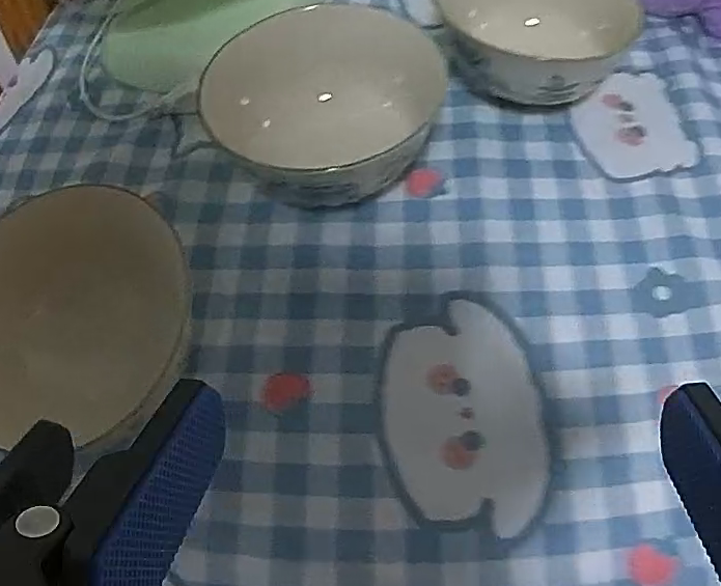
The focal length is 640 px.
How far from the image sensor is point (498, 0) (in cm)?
37.0

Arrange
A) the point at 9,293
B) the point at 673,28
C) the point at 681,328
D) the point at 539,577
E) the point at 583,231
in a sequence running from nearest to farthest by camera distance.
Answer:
the point at 539,577, the point at 9,293, the point at 681,328, the point at 583,231, the point at 673,28

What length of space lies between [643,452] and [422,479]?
10.2 centimetres

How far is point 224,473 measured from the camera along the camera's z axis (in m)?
0.282

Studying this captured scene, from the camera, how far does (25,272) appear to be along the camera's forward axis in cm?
27.8

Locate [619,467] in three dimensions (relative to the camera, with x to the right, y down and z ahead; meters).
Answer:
(0.115, 0.082, 0.266)

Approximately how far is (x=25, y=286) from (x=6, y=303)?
0.013 meters

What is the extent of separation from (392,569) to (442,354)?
0.344 feet

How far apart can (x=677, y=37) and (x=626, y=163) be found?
0.140 m

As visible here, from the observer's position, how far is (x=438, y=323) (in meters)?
0.312

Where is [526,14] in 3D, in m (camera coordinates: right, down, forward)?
(0.105, -0.179, 0.374)

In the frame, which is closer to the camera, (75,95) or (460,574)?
(460,574)

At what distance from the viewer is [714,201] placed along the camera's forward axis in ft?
1.082

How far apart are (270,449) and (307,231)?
0.121 m

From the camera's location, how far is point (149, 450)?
9.5 cm

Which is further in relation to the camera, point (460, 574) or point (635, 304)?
point (635, 304)

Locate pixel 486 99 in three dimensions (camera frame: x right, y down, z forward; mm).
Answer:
(79, -122, 386)

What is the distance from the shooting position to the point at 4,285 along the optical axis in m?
0.272

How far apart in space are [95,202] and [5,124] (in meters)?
0.209

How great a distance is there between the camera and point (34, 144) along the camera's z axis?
1.302 ft

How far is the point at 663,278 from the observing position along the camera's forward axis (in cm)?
31.2

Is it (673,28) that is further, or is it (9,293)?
(673,28)

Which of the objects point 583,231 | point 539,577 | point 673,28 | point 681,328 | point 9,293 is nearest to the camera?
point 539,577
